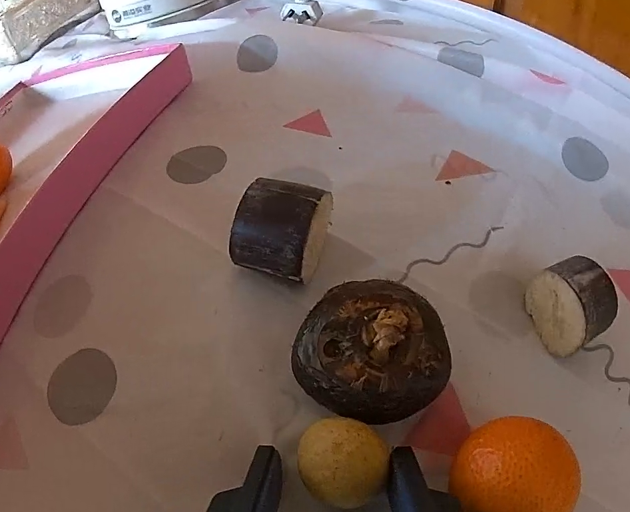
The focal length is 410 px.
Q: Based on this photo, what's the distance between the spot at x=39, y=278 and the spot at x=221, y=443 in mm? No need to be exact.
A: The spot at x=39, y=278 and the spot at x=221, y=443 are 122 mm apart.
Q: Give the range difference of the spot at x=554, y=391 relative to the spot at x=407, y=472. In mm, please. No need to be exact.
A: The difference in camera distance, the spot at x=554, y=391 minus the spot at x=407, y=472, is 36 mm.
Q: Please give distance of the spot at x=337, y=119 from the spot at x=407, y=472. In mm, please. No need to be exact.
A: The spot at x=407, y=472 lies at a distance from the spot at x=337, y=119 of about 188 mm.
Q: depth check: the spot at x=599, y=102 vs the spot at x=221, y=443, which is farther
A: Out of the spot at x=599, y=102 and the spot at x=221, y=443, the one further from the camera is the spot at x=599, y=102.
Q: How far from the camera would you say the spot at x=39, y=278 is in mm? No need to be exact.
A: The spot at x=39, y=278 is at a depth of 162 mm.
Q: Camera distance of the spot at x=337, y=119 in mm? No need to be exact.
A: The estimated depth of the spot at x=337, y=119 from the camera is 224 mm.
Q: What's the camera depth reading for the spot at x=77, y=199 in mm? No need to be exact.
A: From the lens, the spot at x=77, y=199 is about 181 mm away.
